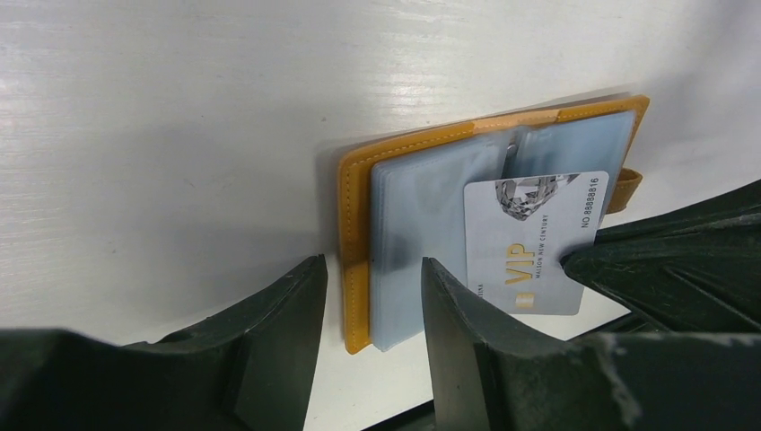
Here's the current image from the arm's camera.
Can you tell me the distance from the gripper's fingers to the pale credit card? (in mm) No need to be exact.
72
